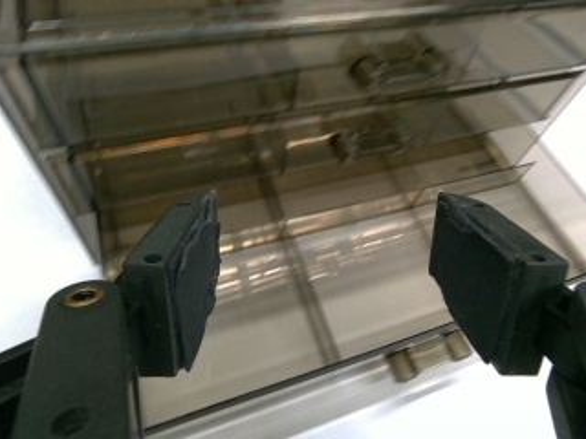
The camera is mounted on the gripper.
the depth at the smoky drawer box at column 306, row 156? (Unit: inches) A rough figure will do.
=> 6 in
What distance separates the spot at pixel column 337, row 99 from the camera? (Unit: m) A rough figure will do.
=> 0.14 m
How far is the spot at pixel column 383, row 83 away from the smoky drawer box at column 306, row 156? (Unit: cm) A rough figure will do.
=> 4 cm
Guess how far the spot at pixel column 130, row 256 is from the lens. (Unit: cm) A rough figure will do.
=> 8 cm
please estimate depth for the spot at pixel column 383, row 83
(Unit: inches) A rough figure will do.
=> 5 in
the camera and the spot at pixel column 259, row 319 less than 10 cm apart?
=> no
